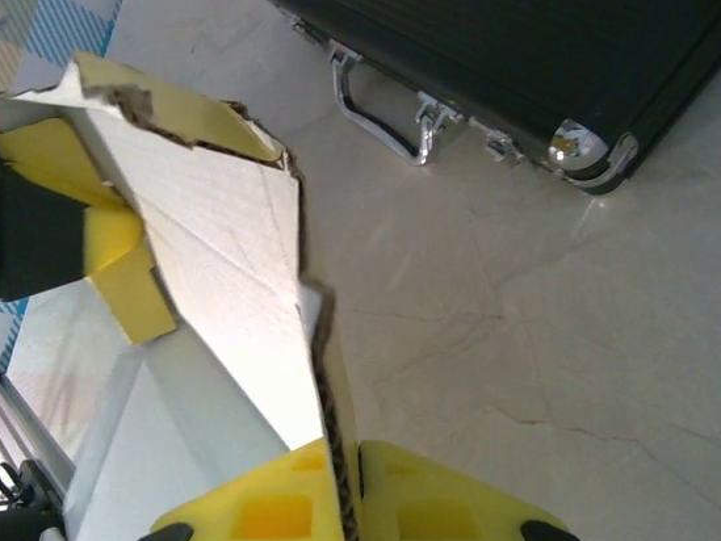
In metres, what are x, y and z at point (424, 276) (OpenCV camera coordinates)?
(0.038, 0.003, 0.306)

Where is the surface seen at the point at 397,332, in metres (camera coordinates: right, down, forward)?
(0.022, 0.037, 0.310)

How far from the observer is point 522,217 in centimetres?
27.7

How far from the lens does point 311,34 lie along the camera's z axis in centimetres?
35.8

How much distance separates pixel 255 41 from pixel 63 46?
1.258ft

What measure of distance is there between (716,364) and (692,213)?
0.065 meters

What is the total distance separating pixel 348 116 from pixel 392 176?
59 mm

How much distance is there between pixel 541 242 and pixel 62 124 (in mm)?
238

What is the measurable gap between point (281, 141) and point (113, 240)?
197mm

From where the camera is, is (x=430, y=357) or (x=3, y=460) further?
(x=3, y=460)

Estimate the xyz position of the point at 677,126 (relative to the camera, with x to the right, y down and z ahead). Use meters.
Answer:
(0.145, -0.066, 0.239)

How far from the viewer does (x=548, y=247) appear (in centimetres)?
26.5

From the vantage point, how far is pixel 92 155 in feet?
0.791

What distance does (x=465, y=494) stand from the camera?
7.1 centimetres

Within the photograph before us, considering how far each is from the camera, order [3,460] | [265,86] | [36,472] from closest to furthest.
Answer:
[265,86] → [36,472] → [3,460]

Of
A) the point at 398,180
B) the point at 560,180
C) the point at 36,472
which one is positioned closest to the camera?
the point at 560,180

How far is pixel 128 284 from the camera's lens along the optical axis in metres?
0.261

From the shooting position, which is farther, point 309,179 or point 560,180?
point 309,179

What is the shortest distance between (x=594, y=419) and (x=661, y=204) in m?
0.103

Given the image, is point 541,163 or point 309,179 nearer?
point 541,163

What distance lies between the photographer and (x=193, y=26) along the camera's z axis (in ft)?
1.745

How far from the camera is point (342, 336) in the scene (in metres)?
0.334

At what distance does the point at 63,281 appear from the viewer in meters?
0.236
